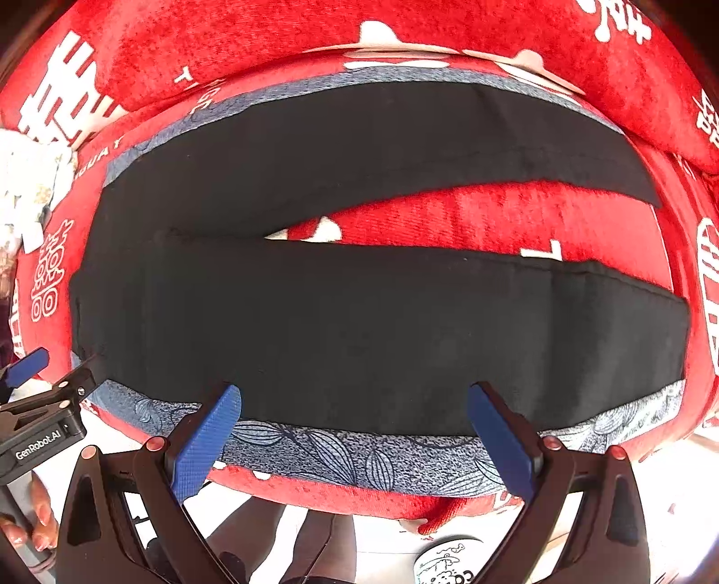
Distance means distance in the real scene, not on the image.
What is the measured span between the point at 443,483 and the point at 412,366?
8.5 centimetres

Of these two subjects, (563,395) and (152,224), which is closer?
(563,395)

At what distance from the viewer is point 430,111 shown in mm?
189

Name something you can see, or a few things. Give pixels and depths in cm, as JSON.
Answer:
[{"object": "black pants", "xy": [360, 333], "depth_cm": 16.7}]

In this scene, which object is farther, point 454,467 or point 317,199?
point 317,199

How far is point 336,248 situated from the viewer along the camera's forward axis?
0.595 feet

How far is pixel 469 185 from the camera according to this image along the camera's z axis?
0.591ft

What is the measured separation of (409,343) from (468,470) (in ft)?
0.316

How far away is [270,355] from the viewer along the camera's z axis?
0.173m

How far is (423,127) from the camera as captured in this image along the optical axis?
0.186 metres

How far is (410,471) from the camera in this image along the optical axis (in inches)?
5.96

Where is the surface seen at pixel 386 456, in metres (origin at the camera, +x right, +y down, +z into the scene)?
(0.021, 0.094, 0.155)

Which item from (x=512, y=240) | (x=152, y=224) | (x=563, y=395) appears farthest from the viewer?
(x=152, y=224)

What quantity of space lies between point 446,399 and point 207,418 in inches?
5.17

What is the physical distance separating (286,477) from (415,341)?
0.447 feet

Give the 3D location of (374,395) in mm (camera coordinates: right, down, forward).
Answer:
(13, 54, 161)

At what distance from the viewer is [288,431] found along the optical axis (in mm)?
164

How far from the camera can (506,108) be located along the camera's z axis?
18.3 cm
